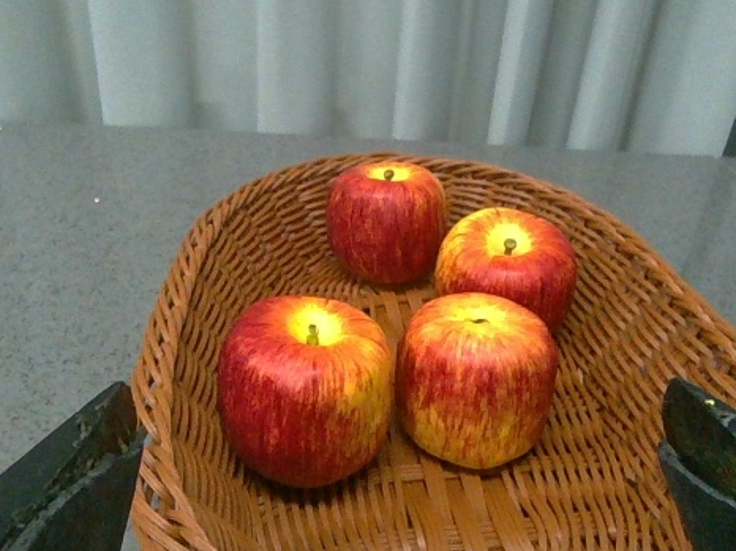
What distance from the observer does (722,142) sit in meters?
0.662

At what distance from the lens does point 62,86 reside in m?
0.662

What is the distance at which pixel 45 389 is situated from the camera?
30.9cm

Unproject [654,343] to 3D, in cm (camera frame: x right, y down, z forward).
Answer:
(13.1, 3.1, 29.6)

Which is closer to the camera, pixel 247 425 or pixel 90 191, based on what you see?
pixel 247 425

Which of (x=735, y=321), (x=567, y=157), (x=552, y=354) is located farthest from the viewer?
(x=567, y=157)

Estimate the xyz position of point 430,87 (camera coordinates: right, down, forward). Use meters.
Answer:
(0.062, -0.190, 0.636)

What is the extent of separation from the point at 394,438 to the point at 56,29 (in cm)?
59.0

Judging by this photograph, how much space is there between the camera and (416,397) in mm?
253

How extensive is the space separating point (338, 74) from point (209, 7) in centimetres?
14.8

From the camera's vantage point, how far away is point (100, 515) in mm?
82

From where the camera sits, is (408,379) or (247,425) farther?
(408,379)

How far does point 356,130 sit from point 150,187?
25.2 cm

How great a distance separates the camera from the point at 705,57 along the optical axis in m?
0.623

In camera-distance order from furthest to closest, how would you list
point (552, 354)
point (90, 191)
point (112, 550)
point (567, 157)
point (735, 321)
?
point (567, 157) > point (90, 191) > point (735, 321) > point (552, 354) > point (112, 550)

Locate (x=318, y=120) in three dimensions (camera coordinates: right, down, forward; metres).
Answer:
(-0.053, -0.163, 0.658)

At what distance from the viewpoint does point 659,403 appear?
0.916ft

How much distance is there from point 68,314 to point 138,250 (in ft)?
0.260

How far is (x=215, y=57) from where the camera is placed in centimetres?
64.9

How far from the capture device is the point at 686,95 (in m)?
0.646

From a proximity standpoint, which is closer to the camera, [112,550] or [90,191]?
[112,550]

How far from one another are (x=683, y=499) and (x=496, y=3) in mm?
593

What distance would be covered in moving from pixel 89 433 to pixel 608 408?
27.0cm
